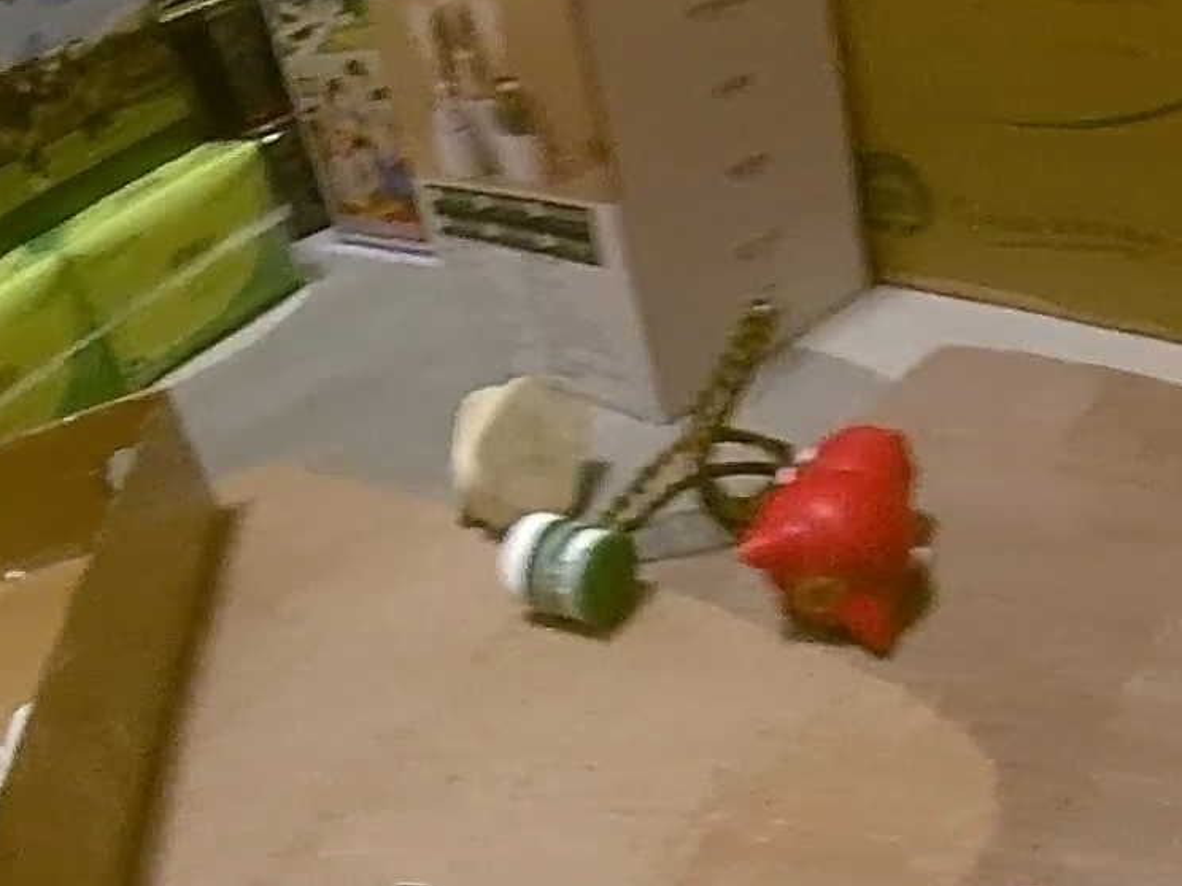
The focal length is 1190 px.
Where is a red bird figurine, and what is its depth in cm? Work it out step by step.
Pixel: (834, 534)
Edge pixels: (762, 497), (916, 553)
Apparent size = √((916 − 762)² + (553 − 497)²) = 164 px
Real size ≈ 4.7 cm
Depth = focal length × real size / apparent size = 1190 × 4.7 / 164 = 34.1 cm
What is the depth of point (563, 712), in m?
0.34
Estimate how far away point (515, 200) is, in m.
0.43
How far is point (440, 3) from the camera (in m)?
0.38
